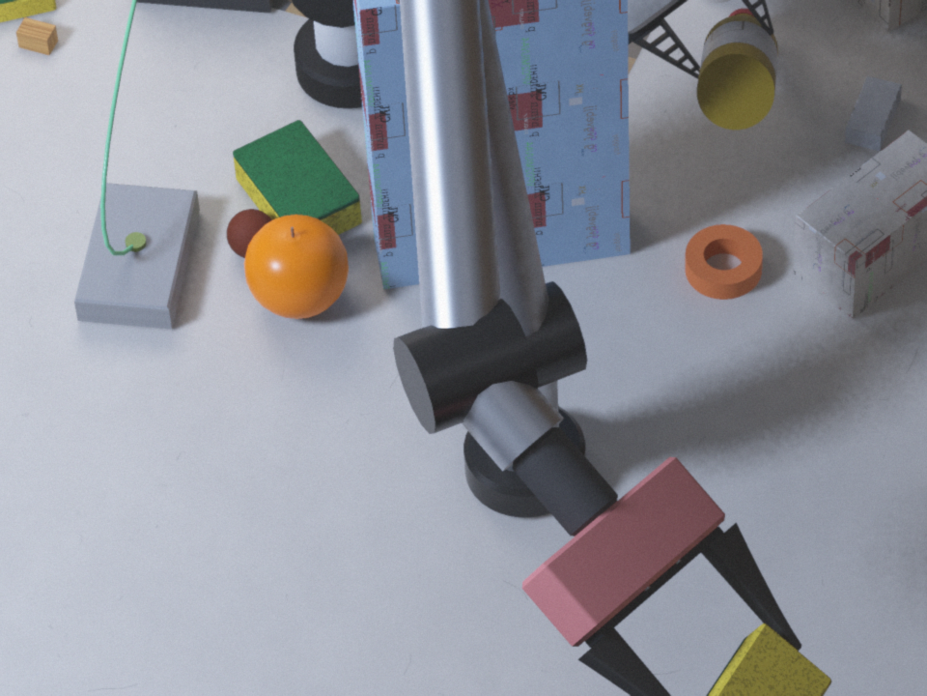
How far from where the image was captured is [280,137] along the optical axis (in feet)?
10.792

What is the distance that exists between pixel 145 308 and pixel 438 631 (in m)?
0.371

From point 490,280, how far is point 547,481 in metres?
0.141

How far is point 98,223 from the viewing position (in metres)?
3.250

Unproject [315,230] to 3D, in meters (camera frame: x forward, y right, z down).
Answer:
(3.181, -0.115, -0.091)

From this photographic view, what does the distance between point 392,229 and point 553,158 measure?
0.140 m

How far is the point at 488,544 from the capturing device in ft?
10.110

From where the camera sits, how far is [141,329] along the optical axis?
3.220 m

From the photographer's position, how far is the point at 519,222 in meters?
2.918

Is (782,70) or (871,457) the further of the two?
(782,70)

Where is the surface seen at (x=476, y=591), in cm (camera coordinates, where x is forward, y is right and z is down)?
(305.6, 1.0, 18.1)

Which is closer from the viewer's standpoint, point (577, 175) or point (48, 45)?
point (577, 175)

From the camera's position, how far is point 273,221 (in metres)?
3.195

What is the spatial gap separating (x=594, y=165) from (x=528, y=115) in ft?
0.279

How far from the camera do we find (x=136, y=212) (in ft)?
10.682

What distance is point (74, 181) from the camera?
10.878 ft

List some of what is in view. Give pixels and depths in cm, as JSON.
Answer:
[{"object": "block", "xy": [37, 36], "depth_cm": 338.8}, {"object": "bottle", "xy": [738, 72], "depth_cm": 314.2}]
